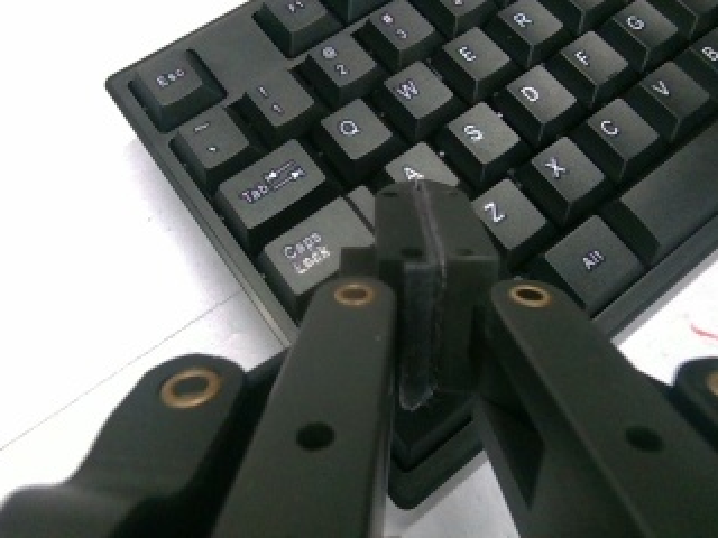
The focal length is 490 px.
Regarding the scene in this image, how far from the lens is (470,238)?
80 mm

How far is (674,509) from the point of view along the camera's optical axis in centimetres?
4.0

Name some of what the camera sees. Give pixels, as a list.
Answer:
- key (411, 171)

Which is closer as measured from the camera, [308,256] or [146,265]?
[308,256]

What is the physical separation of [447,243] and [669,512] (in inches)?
1.88

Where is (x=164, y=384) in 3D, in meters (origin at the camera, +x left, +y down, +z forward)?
(0.024, 0.014, 0.062)

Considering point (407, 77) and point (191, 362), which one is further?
point (407, 77)

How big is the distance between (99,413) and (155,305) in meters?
0.028

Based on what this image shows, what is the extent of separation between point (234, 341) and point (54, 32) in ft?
0.392

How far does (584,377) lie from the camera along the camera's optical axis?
5.6 centimetres

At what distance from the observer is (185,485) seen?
48mm

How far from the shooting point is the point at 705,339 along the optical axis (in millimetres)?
115

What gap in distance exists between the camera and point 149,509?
0.145 ft

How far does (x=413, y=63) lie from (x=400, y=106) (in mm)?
13

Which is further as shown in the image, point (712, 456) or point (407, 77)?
point (407, 77)

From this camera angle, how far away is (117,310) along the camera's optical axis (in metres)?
0.124

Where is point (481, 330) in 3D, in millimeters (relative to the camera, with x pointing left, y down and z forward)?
(-19, 10, 76)

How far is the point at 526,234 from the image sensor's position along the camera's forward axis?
0.349ft
